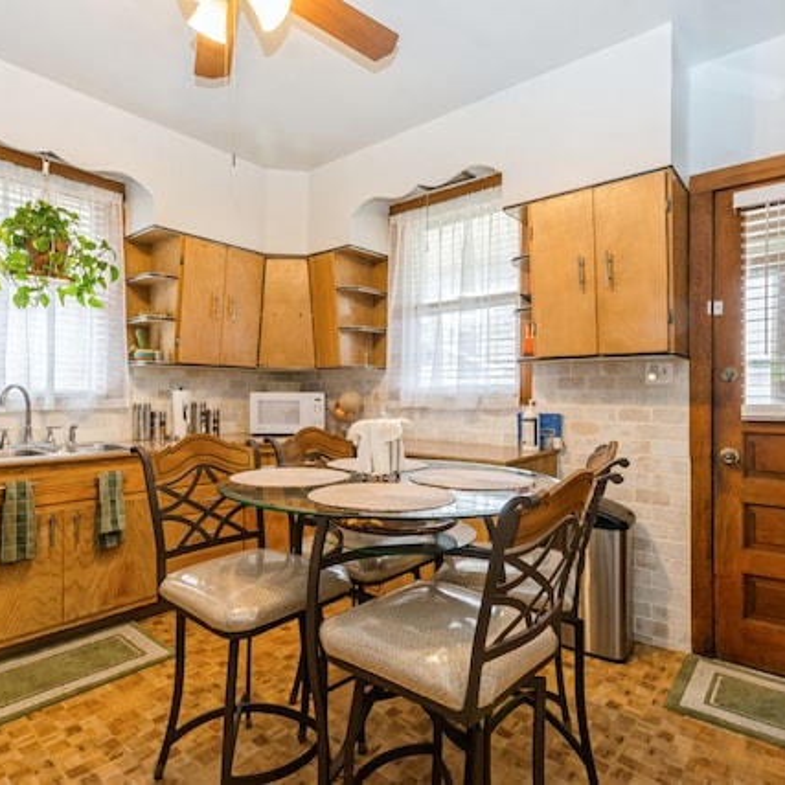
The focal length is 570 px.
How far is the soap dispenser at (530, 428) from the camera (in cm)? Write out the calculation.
Endpoints: (530, 399), (531, 451)
Physical size ≈ 28.4 cm
Size in the image = sqrt((531 - 530)^2 + (451 - 399)^2) = 52 px
Distance from the camera = focal length * physical size / size in the image = 570 * 28.4 / 52 = 311.3 cm
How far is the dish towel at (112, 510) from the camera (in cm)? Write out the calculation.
Endpoints: (111, 470), (110, 549)
Physical size ≈ 39.1 cm
Size in the image = sqrt((111 - 110)^2 + (549 - 470)^2) = 79 px
Distance from the camera = focal length * physical size / size in the image = 570 * 39.1 / 79 = 282.1 cm
